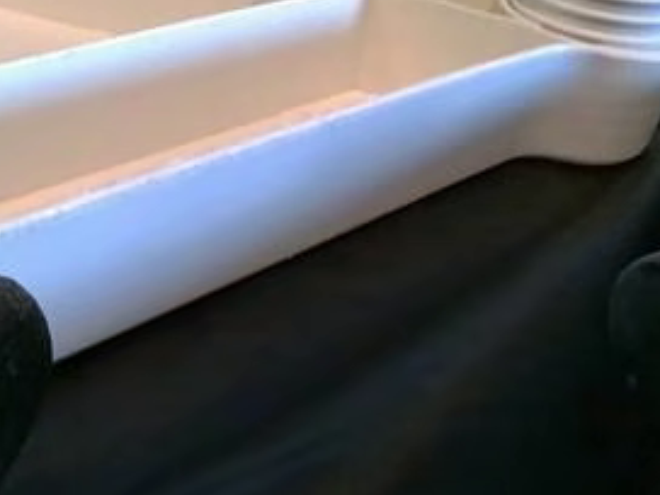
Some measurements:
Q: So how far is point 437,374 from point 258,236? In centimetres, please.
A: About 4.1 centimetres.
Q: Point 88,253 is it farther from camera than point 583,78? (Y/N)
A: N
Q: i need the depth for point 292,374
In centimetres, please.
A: Looks like 17.1 centimetres.
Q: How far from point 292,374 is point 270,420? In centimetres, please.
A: Roughly 1.3 centimetres.
